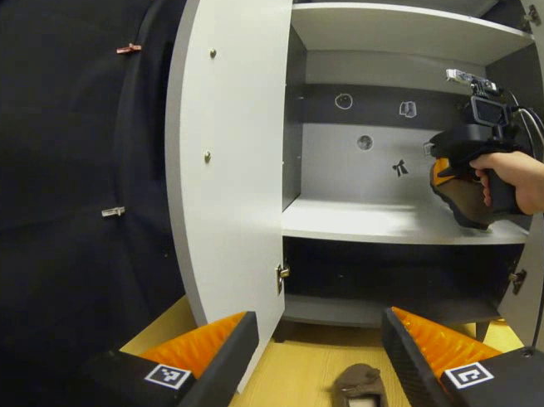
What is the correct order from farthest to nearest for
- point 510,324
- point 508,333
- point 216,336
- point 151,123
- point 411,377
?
point 151,123
point 508,333
point 510,324
point 216,336
point 411,377

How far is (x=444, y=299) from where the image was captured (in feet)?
1.481

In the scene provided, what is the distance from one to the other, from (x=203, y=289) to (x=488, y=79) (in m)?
0.777

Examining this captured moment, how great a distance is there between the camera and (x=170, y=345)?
0.351 ft

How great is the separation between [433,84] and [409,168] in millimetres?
267

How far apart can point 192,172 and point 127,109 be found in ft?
2.868

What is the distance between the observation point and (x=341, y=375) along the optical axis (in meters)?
0.410

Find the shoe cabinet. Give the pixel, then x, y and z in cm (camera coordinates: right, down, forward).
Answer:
(404, 30), at (24.5, -39.3, 36.9)

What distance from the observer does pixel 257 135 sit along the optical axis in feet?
1.026

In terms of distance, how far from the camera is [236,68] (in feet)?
0.765

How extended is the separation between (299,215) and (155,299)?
0.882m

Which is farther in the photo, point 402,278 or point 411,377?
point 402,278

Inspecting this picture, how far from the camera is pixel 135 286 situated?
0.959 meters

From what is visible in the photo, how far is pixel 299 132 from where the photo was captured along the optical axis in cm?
60.4

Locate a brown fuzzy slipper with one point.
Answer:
(360, 404)

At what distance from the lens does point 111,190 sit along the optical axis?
2.812 feet

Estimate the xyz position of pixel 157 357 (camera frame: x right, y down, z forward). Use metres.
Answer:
(-0.056, 0.079, 0.094)

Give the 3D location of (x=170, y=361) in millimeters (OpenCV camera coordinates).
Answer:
(-49, 79, 92)

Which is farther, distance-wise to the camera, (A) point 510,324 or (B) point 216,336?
(A) point 510,324
